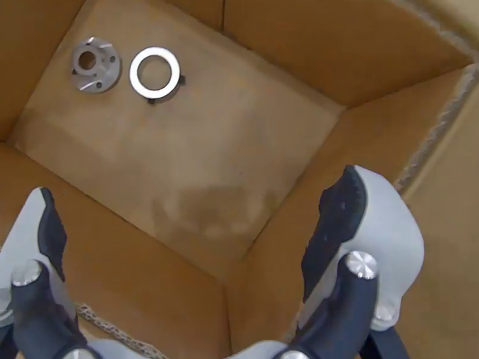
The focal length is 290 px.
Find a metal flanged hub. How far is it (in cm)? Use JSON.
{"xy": [94, 60], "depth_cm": 29.6}
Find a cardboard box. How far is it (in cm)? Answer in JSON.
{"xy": [317, 55], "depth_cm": 22.8}
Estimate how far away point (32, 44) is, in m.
0.272
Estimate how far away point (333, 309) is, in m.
0.070
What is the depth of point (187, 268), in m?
0.290
